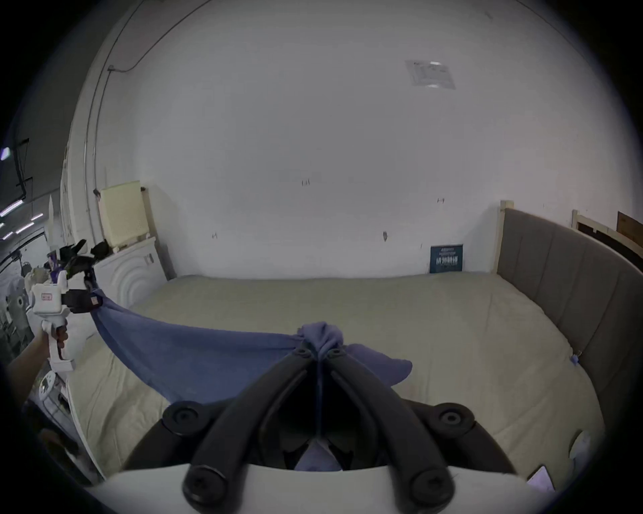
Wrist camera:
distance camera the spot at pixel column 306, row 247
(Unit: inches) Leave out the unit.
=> 37.3
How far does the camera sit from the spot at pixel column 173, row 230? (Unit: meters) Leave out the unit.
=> 1.172
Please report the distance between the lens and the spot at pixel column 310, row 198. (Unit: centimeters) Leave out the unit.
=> 85.6
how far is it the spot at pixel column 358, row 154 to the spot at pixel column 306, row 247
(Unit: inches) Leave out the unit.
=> 19.9
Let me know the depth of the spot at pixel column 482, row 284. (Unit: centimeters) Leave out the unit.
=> 59.7
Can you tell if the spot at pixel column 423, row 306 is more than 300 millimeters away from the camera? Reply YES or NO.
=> YES
